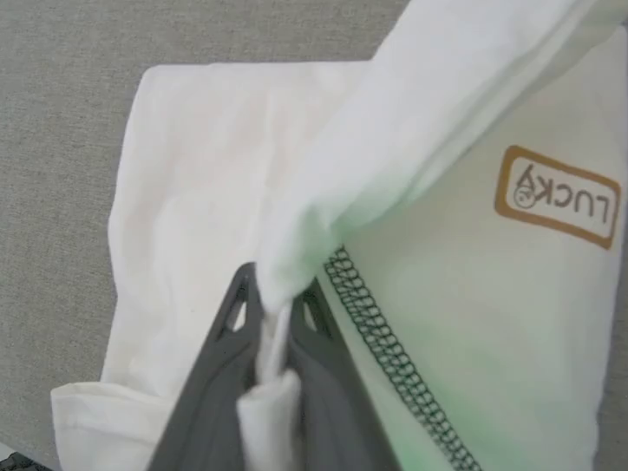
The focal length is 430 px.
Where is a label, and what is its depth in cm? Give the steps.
Pixel: (560, 197)
Opposite edges: (499, 177), (618, 215)
Span in the image = sqrt((618 - 499)**2 + (215 - 177)**2) = 125 px
True span ~ 4.1 cm
Distance = focal length * true span / span in the image = 430 * 4.1 / 125 = 14.1 cm
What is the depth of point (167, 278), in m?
0.179
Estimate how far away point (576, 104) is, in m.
0.138
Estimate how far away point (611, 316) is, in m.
0.137
